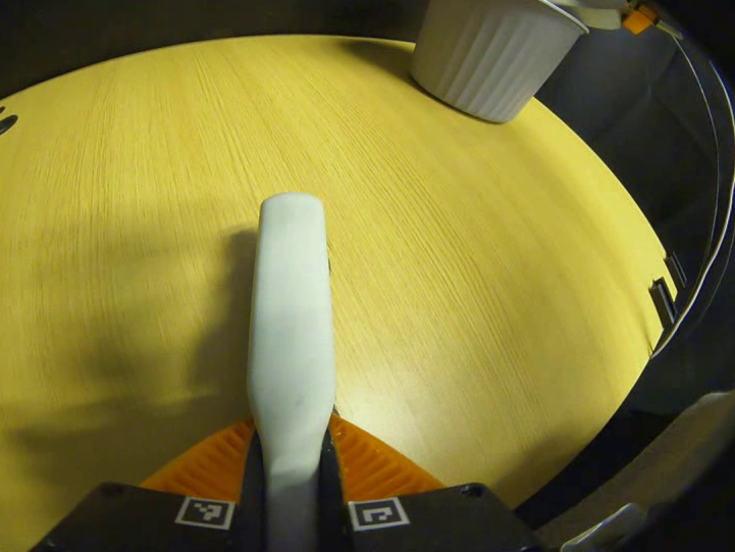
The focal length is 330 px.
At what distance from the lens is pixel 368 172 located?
10.08 inches

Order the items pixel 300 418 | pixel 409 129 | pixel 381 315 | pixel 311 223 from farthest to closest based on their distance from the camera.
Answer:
pixel 409 129
pixel 381 315
pixel 311 223
pixel 300 418

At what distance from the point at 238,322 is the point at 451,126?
33.5cm

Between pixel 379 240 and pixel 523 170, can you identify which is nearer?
pixel 379 240

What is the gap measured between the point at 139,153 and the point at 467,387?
315 millimetres

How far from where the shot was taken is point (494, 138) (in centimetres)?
36.6

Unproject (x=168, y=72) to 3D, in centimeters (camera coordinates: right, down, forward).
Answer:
(-20.1, -26.1, 24.4)

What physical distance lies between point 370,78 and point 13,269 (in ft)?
1.42

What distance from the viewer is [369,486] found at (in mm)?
84

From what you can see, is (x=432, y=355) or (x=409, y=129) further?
(x=409, y=129)

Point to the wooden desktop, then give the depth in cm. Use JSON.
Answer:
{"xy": [125, 235], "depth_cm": 16.6}

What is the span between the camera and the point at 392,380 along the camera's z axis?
0.19 meters

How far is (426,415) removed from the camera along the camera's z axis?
0.19 meters

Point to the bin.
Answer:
(491, 41)

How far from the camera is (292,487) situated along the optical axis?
9.2 centimetres

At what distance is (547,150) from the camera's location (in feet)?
1.37

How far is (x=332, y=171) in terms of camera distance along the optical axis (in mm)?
243

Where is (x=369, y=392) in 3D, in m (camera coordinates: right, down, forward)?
(0.004, 0.078, 0.184)

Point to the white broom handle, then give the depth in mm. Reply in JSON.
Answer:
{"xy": [292, 316], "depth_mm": 120}

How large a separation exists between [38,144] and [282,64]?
290mm
